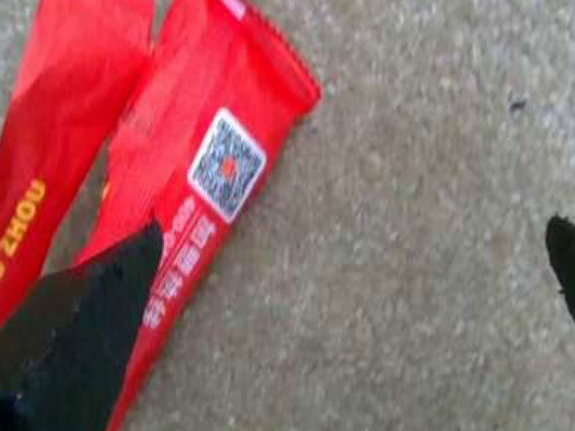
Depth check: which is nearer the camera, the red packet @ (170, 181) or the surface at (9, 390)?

the surface at (9, 390)

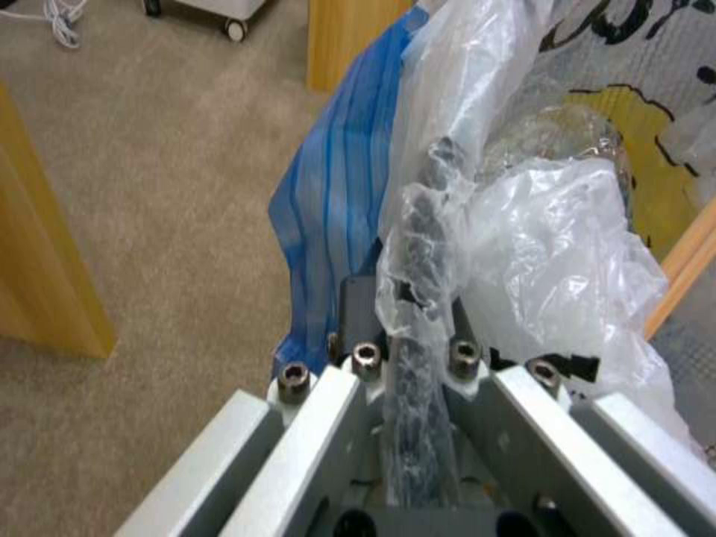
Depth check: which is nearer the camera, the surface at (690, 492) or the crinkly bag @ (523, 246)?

the surface at (690, 492)

